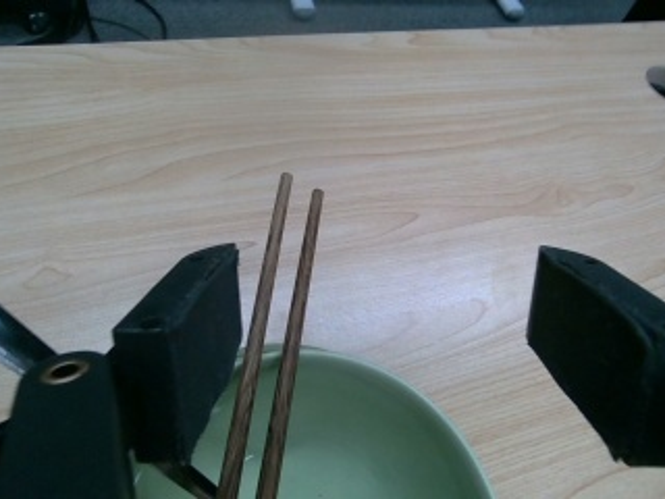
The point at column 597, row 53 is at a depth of 38.6 centimeters.
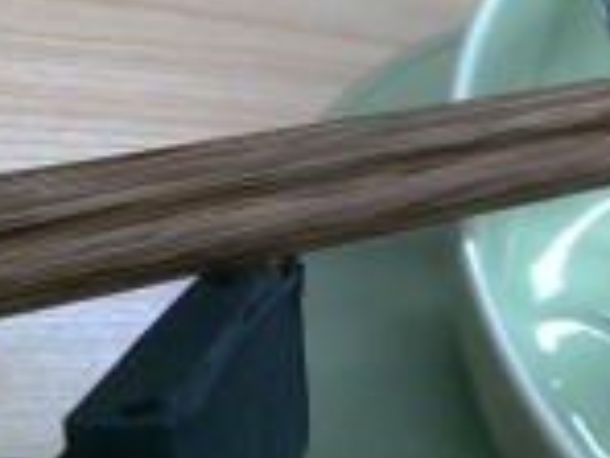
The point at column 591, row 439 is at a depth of 14.8 centimeters.
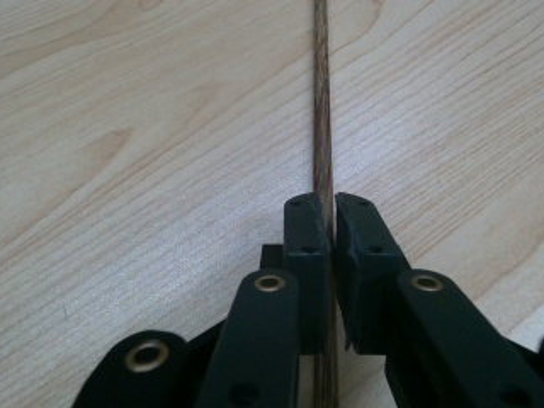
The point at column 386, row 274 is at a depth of 7.5 centimeters.
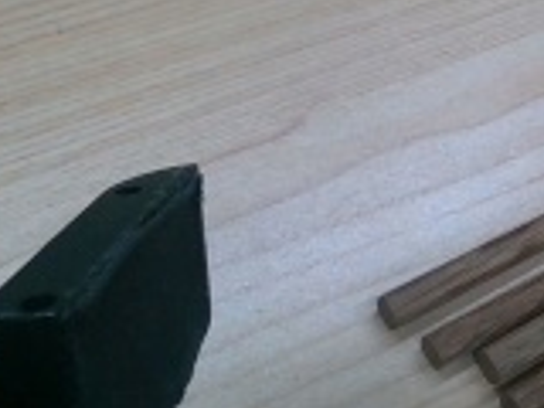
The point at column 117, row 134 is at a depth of 16.7 centimeters.
